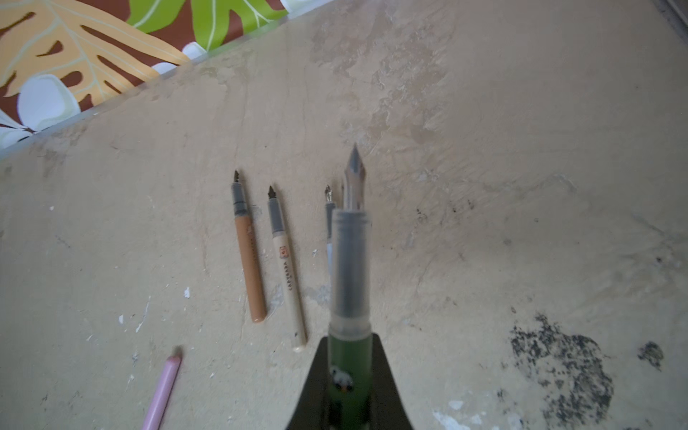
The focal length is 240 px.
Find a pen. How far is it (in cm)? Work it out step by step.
Location: (242, 218)
Endpoints: (235, 171), (259, 321)
Apparent size = sqrt((259 - 235)^2 + (321 - 171)^2) = 152 px
Real size ≈ 12.2 cm
Distance from the camera = focal length * real size / apparent size = 240 * 12.2 / 152 = 19.3 cm
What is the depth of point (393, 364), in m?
0.164
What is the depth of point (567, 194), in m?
0.163
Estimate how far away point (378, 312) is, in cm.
17.3
